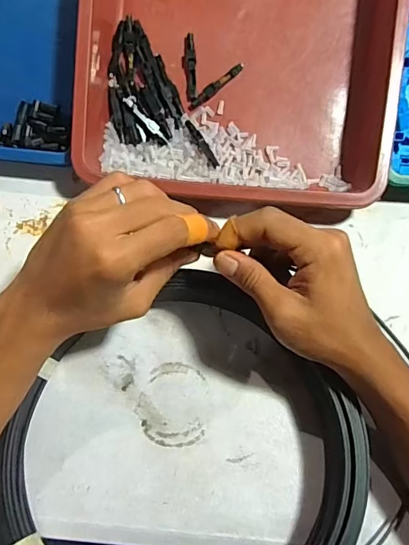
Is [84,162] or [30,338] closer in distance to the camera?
[30,338]

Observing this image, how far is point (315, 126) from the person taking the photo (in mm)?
428

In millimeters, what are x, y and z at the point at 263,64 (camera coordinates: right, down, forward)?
(55, -193, 429)

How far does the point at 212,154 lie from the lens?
417 millimetres

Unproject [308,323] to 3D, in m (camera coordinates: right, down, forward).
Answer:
(0.065, 0.033, 0.276)

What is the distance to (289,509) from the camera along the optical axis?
0.31m

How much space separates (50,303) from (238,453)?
18.0 centimetres

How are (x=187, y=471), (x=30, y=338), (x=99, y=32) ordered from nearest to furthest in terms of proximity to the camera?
(x=30, y=338)
(x=187, y=471)
(x=99, y=32)

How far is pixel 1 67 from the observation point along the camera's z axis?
43.2 cm

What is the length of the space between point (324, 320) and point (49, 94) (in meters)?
0.34

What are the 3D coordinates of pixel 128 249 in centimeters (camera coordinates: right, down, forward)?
(-4.3, -1.2, 25.0)

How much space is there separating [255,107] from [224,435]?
29.9cm

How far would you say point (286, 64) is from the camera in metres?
0.43

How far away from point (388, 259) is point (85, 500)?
323 millimetres

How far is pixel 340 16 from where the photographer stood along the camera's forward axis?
42.5 cm

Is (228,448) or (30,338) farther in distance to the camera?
(228,448)

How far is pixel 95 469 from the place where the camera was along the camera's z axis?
322 mm

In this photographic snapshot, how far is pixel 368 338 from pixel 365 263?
0.14 m

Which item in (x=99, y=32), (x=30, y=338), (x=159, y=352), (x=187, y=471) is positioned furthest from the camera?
(x=99, y=32)

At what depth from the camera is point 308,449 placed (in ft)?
1.08

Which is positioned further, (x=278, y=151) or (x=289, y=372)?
(x=278, y=151)

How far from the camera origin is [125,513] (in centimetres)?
31.1

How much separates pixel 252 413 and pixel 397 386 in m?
0.11
